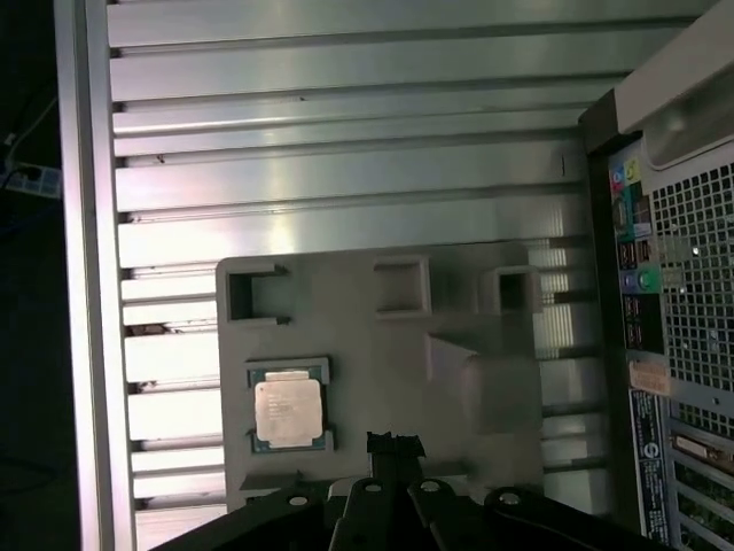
depth to the spot at pixel (499, 115): 32.8 centimetres
farther from lens, the spot at pixel (369, 169) or the spot at pixel (14, 254): The spot at pixel (14, 254)
the spot at pixel (186, 251) depth from viewpoint: 31.7 centimetres
